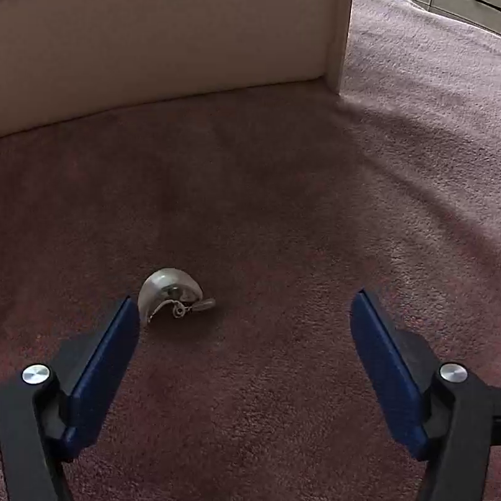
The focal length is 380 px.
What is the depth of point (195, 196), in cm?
17.6
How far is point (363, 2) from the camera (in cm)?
33.6
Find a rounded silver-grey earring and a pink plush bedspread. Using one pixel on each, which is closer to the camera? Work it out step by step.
Rounded silver-grey earring: at (167, 291), depth: about 13.3 cm
Pink plush bedspread: at (463, 182), depth: about 17.8 cm
Compare the depths: 13.3 < 17.8
Closer: rounded silver-grey earring
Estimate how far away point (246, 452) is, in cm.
10.3
